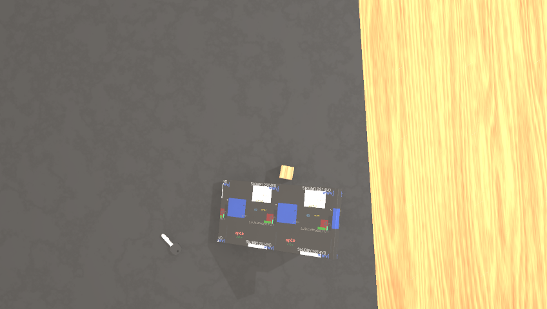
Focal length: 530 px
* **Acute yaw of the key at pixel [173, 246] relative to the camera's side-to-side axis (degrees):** 46
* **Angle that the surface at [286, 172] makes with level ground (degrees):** 0
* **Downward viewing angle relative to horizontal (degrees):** 86
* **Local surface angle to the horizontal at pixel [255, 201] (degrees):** 29
